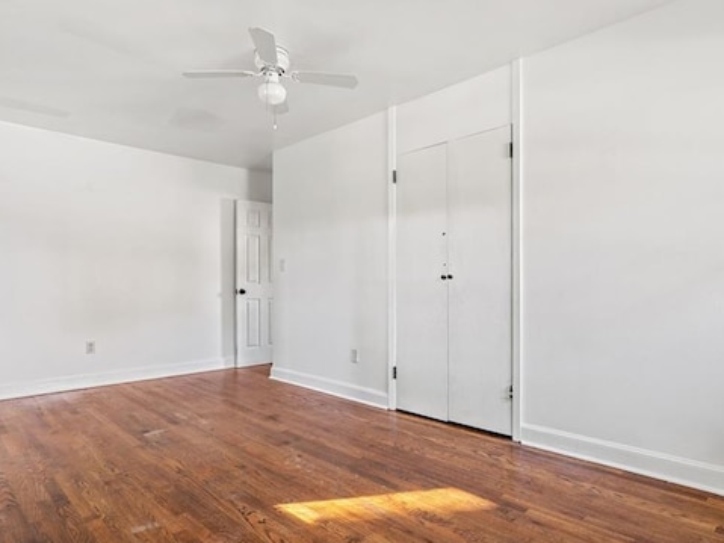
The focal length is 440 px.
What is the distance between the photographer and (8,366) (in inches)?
165

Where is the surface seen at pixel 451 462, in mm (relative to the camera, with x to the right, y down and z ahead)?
(538, 1141, 2602)

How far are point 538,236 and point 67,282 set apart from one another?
450cm

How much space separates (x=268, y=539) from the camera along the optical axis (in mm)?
1840

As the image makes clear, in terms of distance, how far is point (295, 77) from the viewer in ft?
8.79

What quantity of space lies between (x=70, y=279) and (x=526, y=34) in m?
4.68

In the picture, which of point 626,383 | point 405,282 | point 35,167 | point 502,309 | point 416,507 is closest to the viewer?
point 416,507

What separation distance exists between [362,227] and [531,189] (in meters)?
1.64

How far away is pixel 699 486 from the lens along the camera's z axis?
2183mm

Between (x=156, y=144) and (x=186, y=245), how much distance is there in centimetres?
120

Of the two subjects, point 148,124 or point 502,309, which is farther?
point 148,124

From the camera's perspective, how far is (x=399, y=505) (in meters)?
2.09

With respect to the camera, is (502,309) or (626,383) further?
(502,309)

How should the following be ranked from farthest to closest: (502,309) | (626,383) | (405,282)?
(405,282)
(502,309)
(626,383)

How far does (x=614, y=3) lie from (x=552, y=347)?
1.99 meters

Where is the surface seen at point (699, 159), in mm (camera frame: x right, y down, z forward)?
(1755, -583, 2223)

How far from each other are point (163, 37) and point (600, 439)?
3.56 meters

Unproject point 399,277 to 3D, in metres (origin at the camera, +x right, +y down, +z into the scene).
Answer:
(0.33, 0.05, 3.74)

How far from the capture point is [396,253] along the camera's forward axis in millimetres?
3771

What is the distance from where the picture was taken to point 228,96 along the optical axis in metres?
3.56

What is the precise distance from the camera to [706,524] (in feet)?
6.13

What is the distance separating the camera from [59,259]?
450cm

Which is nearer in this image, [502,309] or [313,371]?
[502,309]
